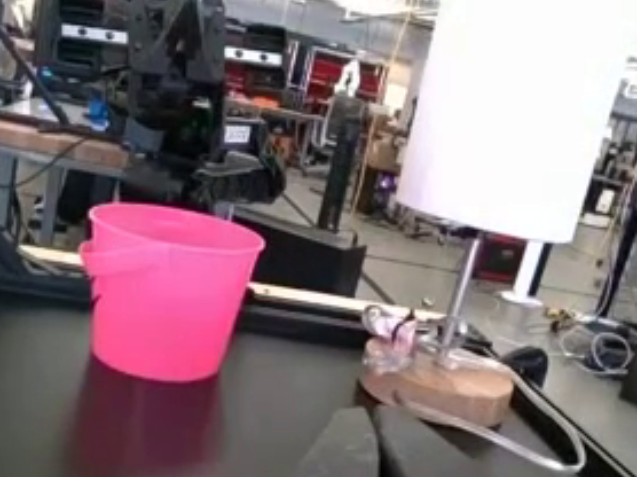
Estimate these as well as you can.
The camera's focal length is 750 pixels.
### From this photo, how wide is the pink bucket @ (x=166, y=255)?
12.1 centimetres

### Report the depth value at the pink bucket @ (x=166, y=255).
55.0 centimetres

